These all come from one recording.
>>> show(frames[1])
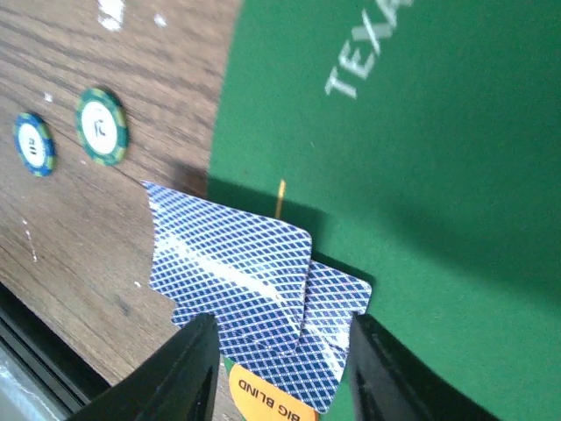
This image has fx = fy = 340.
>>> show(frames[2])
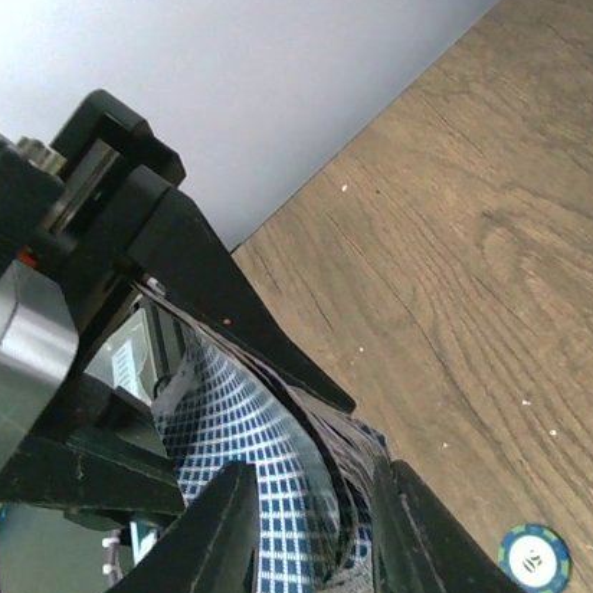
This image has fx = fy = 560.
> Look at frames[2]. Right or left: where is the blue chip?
Right.
